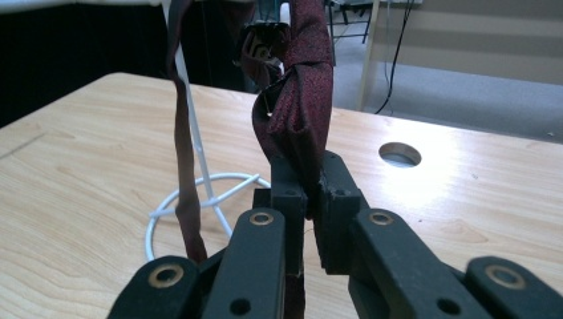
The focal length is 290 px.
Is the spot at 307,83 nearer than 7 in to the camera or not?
yes
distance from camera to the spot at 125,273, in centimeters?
Depth: 24.0 cm.
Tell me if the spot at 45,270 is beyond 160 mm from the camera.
yes
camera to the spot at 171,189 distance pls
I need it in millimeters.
It's about 312 mm away.
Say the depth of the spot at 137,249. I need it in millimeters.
I'd estimate 257 mm.
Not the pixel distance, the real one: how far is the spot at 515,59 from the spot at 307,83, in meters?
Close to 1.536 m.
